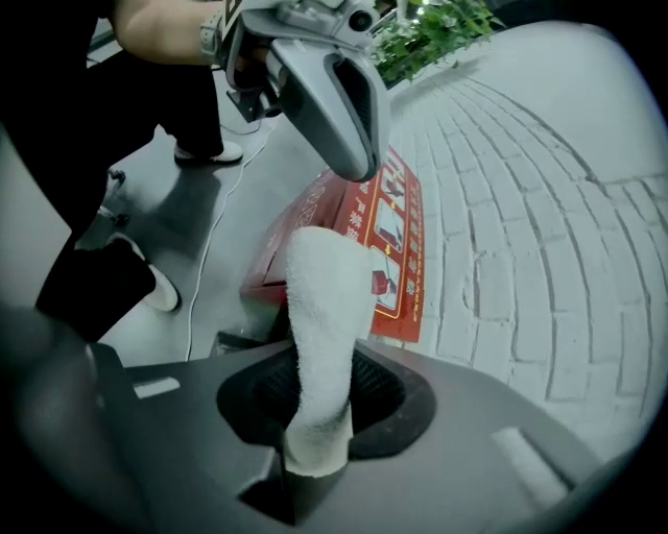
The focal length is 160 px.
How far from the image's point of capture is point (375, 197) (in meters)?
0.20

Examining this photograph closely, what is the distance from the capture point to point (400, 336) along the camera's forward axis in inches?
7.10

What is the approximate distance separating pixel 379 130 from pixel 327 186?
5.86 inches

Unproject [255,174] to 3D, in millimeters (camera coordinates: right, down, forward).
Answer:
(-378, -421, 661)

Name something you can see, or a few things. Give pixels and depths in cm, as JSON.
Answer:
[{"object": "box", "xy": [395, 225], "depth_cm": 21.7}, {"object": "cloth", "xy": [326, 304], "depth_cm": 8.5}]

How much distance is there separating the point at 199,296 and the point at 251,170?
23.74 inches

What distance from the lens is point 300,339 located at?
0.08m

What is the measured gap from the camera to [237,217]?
587 millimetres

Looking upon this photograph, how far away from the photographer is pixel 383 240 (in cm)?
19.3

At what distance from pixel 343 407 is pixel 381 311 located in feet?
0.37

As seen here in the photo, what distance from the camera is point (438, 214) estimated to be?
1.101 ft

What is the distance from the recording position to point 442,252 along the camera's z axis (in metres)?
0.29

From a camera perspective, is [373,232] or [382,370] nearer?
[382,370]

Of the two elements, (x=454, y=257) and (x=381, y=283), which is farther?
(x=454, y=257)

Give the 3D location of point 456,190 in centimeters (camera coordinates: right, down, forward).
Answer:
(30.8, -17.9, 31.8)

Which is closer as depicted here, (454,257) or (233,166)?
(454,257)

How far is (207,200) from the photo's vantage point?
0.52 meters

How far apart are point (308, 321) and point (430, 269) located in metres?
0.31
